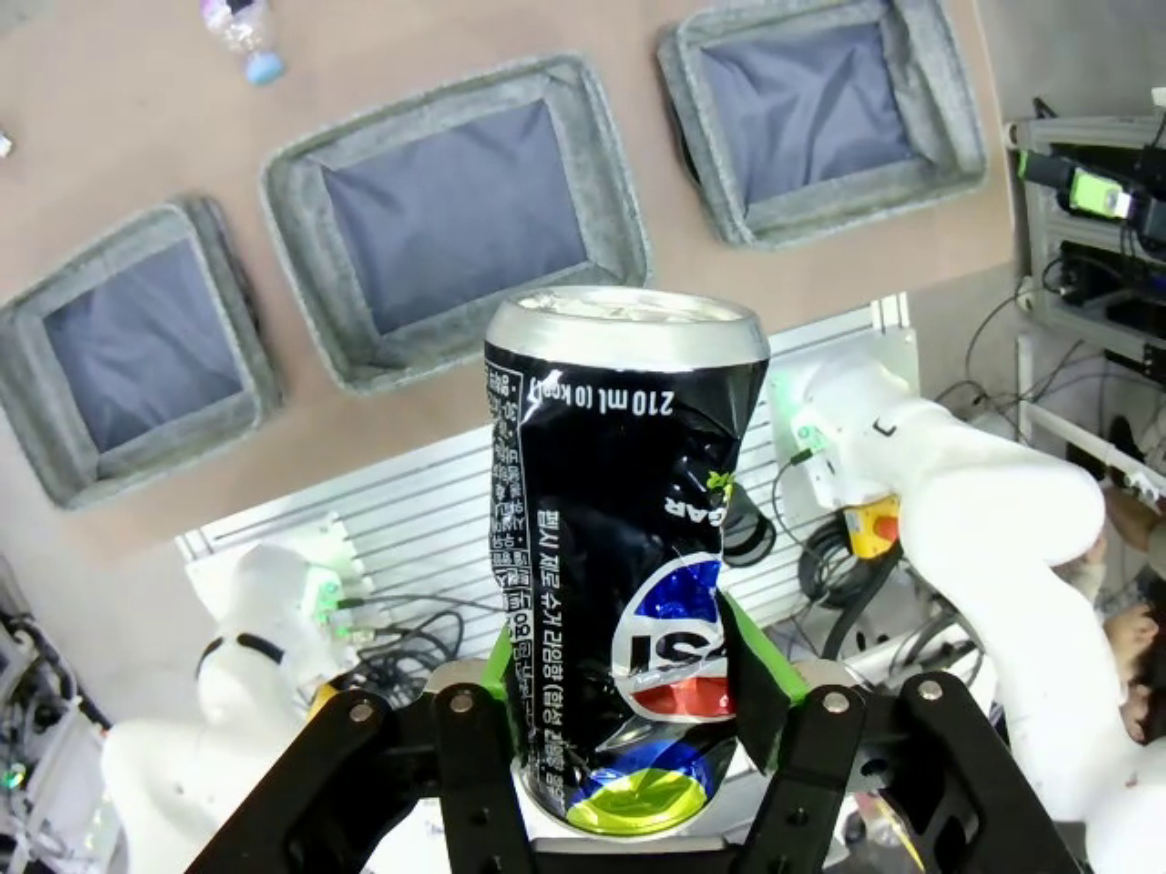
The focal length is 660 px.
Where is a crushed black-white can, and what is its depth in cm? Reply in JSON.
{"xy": [618, 474], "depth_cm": 10.7}
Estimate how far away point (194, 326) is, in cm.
54.8
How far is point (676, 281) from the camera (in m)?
0.62
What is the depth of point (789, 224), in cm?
58.7
